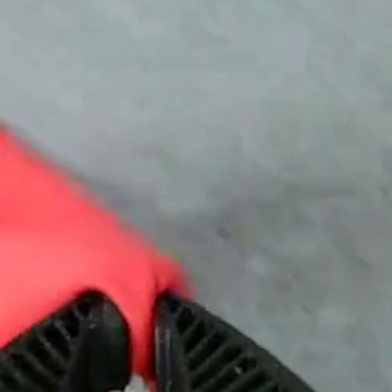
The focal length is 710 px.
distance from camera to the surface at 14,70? about 37.9 cm
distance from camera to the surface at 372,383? about 31.6 cm
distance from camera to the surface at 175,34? about 38.6 cm
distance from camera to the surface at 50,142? about 36.2 cm
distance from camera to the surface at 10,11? about 39.4 cm
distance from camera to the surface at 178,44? about 38.3 cm
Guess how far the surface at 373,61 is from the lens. about 37.9 cm
